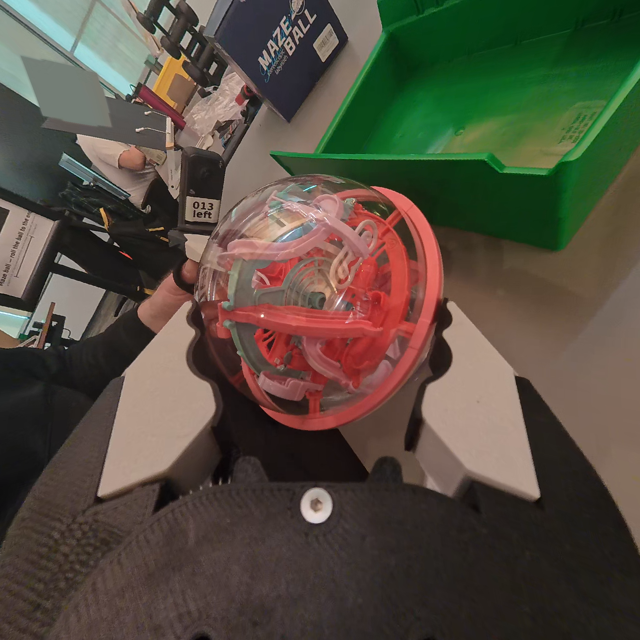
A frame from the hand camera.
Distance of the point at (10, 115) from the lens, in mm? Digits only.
2376
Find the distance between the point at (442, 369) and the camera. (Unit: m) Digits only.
0.095
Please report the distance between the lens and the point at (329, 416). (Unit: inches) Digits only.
5.5
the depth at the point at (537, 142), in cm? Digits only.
21.5
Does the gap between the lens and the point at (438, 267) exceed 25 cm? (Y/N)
N
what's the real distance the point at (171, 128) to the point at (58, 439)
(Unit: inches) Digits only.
43.2
